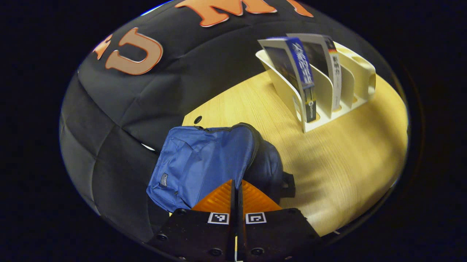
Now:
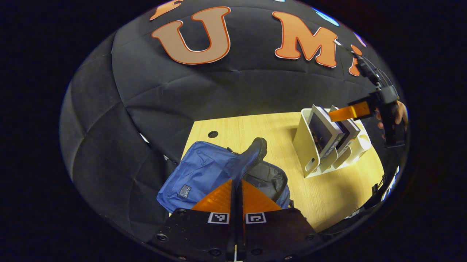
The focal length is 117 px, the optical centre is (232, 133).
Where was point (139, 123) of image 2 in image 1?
[138, 135]
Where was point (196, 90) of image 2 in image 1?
[165, 88]
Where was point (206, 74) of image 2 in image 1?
[164, 71]
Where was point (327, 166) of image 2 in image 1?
[329, 105]
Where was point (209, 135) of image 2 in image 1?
[195, 122]
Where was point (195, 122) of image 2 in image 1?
[184, 116]
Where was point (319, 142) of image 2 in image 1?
[288, 72]
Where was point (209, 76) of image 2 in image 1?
[167, 71]
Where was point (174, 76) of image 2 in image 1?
[141, 86]
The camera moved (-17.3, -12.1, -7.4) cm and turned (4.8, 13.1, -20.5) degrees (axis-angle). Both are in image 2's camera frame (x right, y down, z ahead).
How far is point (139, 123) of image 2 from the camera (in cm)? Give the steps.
Match in image 1: (138, 135)
Lens distortion: too large to triangulate
Depth: about 52.1 cm
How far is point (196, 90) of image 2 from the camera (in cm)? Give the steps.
Match in image 1: (165, 88)
Lens distortion: too large to triangulate
Depth: about 52.6 cm
